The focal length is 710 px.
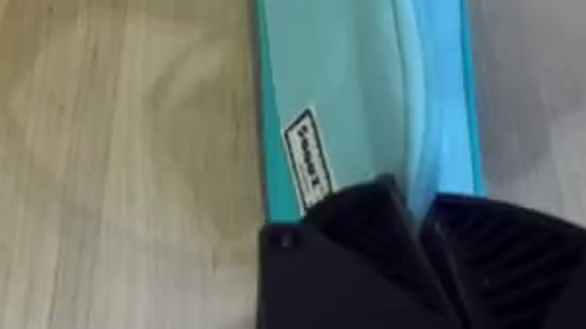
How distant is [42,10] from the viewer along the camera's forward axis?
0.310m

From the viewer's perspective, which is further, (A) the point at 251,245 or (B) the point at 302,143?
(A) the point at 251,245

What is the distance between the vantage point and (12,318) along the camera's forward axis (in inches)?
9.90

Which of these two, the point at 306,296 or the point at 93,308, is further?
the point at 93,308

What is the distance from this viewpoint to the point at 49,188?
27.4 centimetres

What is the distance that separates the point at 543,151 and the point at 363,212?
0.571 feet

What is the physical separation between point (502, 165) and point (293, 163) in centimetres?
11.2

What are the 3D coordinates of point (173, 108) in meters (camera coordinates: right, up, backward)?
(-0.050, 0.023, -0.295)

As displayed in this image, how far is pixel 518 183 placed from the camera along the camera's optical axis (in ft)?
0.974

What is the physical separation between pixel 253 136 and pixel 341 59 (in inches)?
3.46

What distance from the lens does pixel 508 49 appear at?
0.327 meters

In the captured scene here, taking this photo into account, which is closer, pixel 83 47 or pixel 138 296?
pixel 138 296

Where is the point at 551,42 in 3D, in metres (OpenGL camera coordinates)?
(0.117, 0.056, -0.331)

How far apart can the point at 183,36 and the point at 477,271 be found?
20.7cm

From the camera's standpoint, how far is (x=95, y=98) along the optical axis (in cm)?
29.4

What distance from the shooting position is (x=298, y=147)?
0.225 meters

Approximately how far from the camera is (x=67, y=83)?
0.970 ft

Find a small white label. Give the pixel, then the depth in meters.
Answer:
(312, 159), 0.220 meters
